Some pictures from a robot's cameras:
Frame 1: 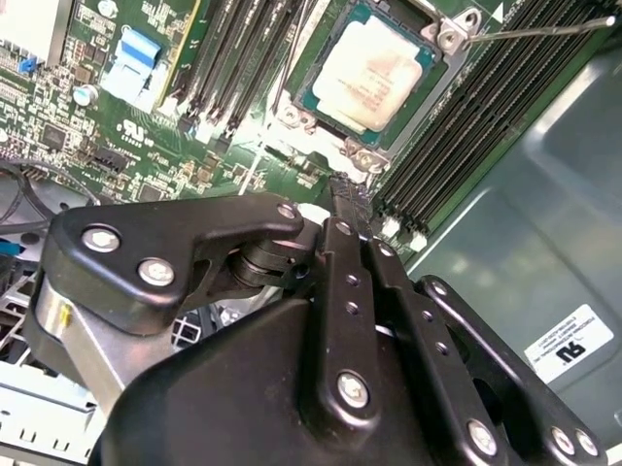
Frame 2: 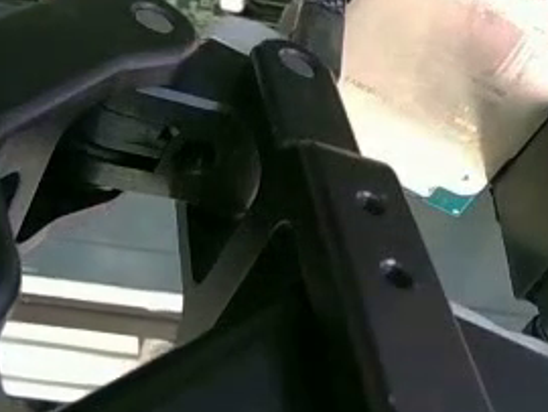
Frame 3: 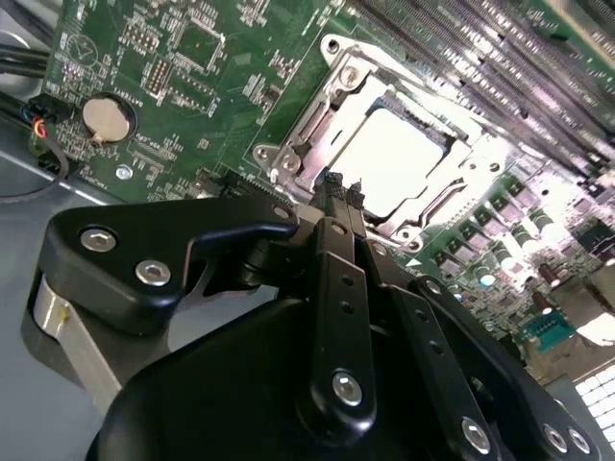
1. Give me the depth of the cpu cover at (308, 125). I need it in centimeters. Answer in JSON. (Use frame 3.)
{"answer_cm": 16.4}
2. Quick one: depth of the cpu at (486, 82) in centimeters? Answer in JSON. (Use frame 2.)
{"answer_cm": 14.3}
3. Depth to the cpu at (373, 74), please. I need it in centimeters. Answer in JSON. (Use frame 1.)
{"answer_cm": 18.5}
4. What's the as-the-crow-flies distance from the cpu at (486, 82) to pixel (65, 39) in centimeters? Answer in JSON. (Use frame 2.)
{"answer_cm": 7.9}
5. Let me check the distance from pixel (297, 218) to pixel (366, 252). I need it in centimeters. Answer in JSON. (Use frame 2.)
{"answer_cm": 1.0}
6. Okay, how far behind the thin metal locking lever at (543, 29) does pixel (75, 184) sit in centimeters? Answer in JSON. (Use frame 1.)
{"answer_cm": 9.0}
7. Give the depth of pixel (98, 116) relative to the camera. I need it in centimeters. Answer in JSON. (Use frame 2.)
{"answer_cm": 10.1}
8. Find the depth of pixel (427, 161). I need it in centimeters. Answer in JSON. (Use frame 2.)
{"answer_cm": 15.3}
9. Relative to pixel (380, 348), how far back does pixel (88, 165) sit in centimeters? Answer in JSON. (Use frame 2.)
{"answer_cm": 3.5}
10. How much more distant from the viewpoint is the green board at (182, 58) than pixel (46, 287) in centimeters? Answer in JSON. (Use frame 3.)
{"answer_cm": 8.4}
